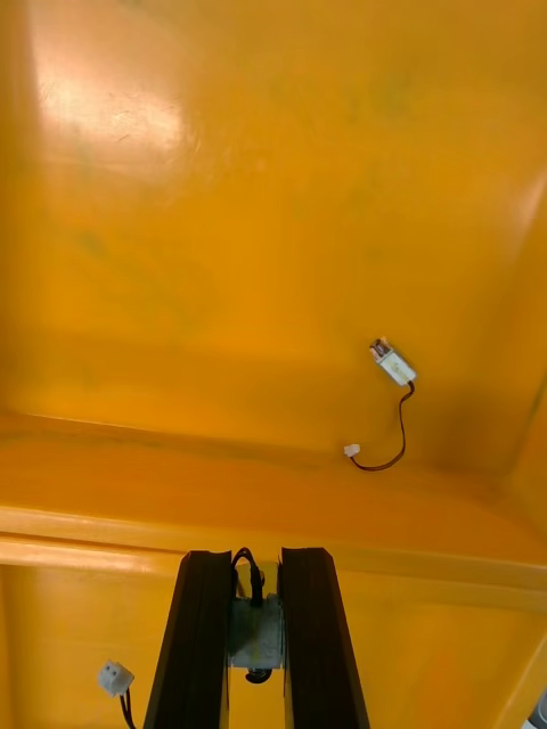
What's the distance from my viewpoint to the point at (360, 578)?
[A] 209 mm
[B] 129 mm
A
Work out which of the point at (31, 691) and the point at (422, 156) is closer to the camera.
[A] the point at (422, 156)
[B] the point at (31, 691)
A
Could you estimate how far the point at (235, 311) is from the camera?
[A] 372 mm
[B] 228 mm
B
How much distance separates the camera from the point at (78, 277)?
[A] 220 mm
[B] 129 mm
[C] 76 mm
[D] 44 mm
A
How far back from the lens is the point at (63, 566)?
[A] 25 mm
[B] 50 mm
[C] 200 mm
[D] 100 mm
C
